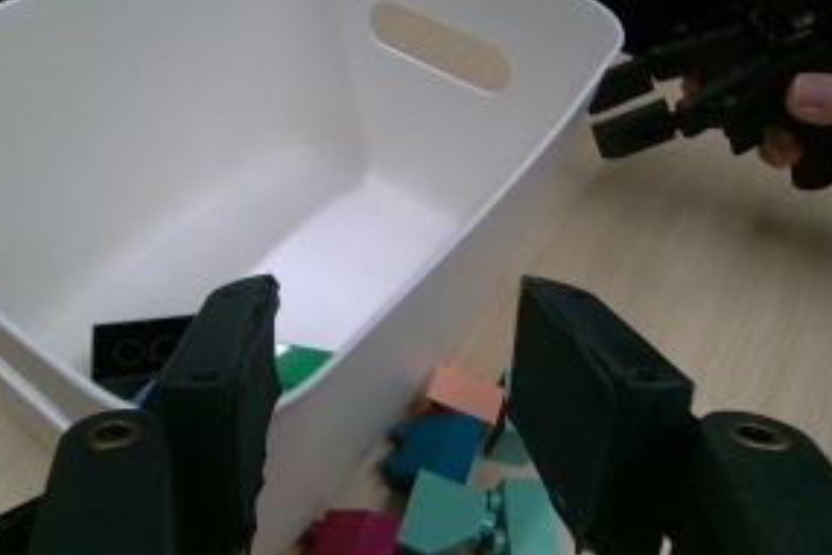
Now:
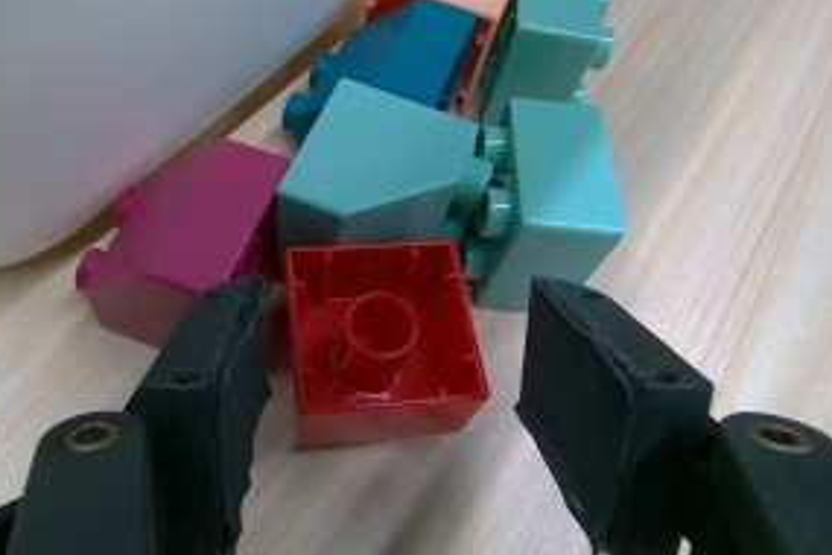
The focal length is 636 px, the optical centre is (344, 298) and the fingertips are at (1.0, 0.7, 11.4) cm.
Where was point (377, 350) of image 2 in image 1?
out of view
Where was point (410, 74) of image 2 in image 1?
[453, 464]
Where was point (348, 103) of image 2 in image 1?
[426, 487]
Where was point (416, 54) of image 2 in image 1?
[454, 448]
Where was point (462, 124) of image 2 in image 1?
[481, 495]
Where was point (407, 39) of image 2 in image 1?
[449, 439]
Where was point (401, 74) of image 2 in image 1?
[449, 464]
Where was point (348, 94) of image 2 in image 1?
[426, 481]
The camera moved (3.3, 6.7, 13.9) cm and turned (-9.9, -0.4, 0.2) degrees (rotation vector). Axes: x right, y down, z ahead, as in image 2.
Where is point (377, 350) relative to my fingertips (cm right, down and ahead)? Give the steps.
Same point in image 1: out of view, so can't triangulate
Estimated depth ≈ 10.4 cm
Right of the camera = (x - centre x) * depth / focal length = (377 - 344) * 10.4 / 636 = 0.5 cm
Down from the camera = (y - centre y) * depth / focal length = (350 - 298) * 10.4 / 636 = 0.9 cm
Offset = (right, down, depth) - fingertips = (0.5, 0.9, 10.4) - (1.0, 0.7, 11.4) = (-0.5, 0.2, -1.0) cm
Would the fingertips close on that exact spot? yes
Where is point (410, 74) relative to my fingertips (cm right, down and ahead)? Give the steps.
Same point in image 1: (453, 464)
Lens distortion: small
Corrected for the turn = (453, 464) rotated by (9.9, 0.4, -0.2) degrees = (455, 350)
Disparity in y = 350 - 74 = 276 px
Pixels from centre = 350 - 298 = 52 px
Depth = (focal length * move down - pixels from centre * move ahead) / disparity = (636 * 6.7 - 52 * 13.9) / 276 = (4261.2 - 722.8) / 276 = 3538.4 / 276 = 12.8 cm
Right of the camera = (x - centre x) * depth / focal length = (410 - 344) * 12.8 / 636 = 1.3 cm
Down from the camera = (y - centre y) * depth / focal length = (74 - 298) * 12.8 / 636 = -4.5 cm
Offset = (right, down, depth) - fingertips = (1.3, -4.5, 12.8) - (1.0, 0.7, 11.4) = (0.3, -5.2, 1.4) cm
Would the fingertips close on that exact spot? no
